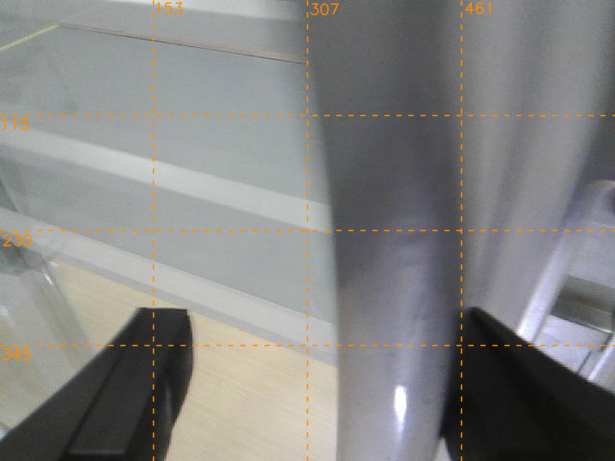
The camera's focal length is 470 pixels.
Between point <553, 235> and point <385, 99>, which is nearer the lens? point <385, 99>
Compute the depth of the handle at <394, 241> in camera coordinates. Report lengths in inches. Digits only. 3.4
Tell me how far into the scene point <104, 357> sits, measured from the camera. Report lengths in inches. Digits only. 3.7
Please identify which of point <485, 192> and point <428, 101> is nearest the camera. point <428, 101>
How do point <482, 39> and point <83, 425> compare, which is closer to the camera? point <83, 425>
